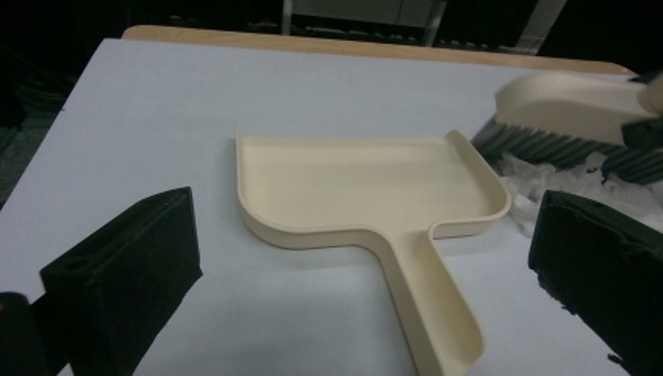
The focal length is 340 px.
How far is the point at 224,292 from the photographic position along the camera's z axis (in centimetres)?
16.4

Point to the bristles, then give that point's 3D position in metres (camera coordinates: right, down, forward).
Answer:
(539, 145), at (0.152, -0.032, 0.246)

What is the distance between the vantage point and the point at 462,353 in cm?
15.6

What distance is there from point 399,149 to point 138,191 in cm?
18.4

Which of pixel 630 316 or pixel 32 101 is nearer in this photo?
pixel 630 316

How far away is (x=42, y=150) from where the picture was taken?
0.21m

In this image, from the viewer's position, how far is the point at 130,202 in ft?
0.64

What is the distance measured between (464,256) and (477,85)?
0.26m

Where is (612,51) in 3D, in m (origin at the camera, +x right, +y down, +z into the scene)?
(0.973, -0.476, 1.169)

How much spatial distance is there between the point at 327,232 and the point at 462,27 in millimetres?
2541

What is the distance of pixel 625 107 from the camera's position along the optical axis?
0.647 ft

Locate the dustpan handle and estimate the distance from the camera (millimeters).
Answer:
(433,312), 171 millimeters

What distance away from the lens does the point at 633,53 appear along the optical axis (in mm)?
1097

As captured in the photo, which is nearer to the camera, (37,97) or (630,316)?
(630,316)

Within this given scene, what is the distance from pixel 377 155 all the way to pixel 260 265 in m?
0.13

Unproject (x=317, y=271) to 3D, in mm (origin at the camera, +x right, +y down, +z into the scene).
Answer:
(-7, 44, 180)

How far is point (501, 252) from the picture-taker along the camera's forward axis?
20.8cm

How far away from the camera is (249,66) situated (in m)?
0.33

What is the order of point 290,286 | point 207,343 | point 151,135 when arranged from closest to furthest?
point 207,343, point 290,286, point 151,135

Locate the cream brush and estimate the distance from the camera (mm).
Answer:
(576, 101), 201 mm
